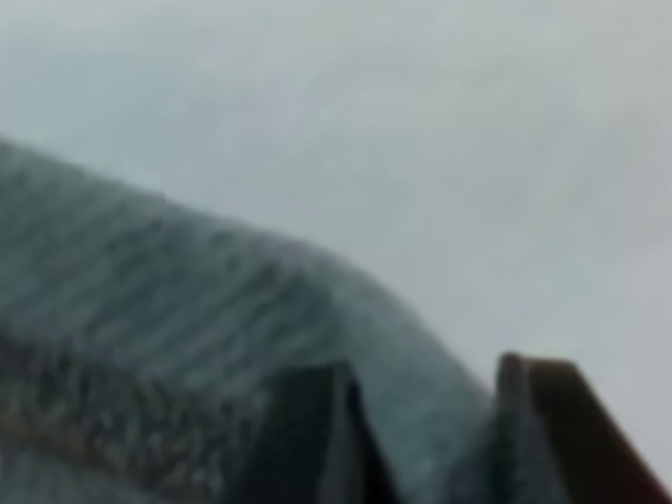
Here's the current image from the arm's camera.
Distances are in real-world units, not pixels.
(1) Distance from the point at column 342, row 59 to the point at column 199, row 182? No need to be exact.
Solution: 3 inches
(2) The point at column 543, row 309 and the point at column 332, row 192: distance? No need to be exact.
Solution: 4 inches
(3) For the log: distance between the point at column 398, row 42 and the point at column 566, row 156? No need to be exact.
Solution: 4 inches
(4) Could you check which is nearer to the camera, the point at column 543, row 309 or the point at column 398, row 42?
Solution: the point at column 543, row 309
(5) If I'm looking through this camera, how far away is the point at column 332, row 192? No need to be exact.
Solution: 22 inches
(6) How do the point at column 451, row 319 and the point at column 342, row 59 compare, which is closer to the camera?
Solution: the point at column 451, row 319
